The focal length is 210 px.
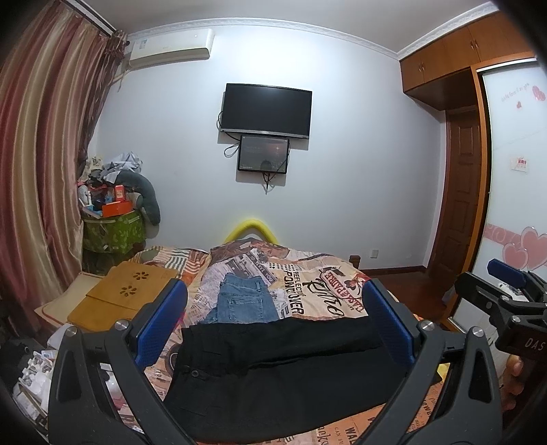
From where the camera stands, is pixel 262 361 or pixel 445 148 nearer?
pixel 262 361

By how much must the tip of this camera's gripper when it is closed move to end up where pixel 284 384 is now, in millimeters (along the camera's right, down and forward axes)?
(19, 286, 192)

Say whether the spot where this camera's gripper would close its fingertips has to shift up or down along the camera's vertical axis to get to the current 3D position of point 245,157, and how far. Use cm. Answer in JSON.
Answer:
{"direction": "up", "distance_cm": 53.7}

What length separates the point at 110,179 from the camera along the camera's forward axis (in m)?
1.34

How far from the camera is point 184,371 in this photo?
0.34 m

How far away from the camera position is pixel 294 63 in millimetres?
1513

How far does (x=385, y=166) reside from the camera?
1828mm

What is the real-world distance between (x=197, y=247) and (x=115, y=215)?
80.5cm

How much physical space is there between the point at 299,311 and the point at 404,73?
2.48 m

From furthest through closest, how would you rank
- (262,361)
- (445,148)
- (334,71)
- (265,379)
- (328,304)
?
(445,148) → (334,71) → (328,304) → (262,361) → (265,379)

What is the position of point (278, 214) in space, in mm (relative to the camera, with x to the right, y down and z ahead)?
(35, -57, 1828)

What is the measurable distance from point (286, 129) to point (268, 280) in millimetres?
1238

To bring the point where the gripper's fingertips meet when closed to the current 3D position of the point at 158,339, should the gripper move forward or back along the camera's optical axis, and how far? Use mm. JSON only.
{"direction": "back", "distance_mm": 55}

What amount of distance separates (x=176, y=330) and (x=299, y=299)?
0.42 m

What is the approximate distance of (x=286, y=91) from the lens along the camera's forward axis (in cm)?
151.9

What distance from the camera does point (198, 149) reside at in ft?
5.33

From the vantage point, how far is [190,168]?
1.65m

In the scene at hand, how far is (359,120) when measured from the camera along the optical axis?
1.70 meters

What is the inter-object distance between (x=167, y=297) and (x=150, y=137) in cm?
195.5

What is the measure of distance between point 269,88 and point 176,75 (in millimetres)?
898

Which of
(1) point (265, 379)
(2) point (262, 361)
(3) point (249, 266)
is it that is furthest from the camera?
(3) point (249, 266)

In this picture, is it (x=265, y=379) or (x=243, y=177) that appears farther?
(x=243, y=177)

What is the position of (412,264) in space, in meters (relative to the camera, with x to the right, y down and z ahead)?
(1.706, 0.536, 2.156)

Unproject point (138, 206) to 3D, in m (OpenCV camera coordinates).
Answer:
(-1.135, -0.120, 1.493)

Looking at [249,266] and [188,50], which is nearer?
[249,266]

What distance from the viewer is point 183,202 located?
5.605ft

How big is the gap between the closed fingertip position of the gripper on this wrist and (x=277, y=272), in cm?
80.1
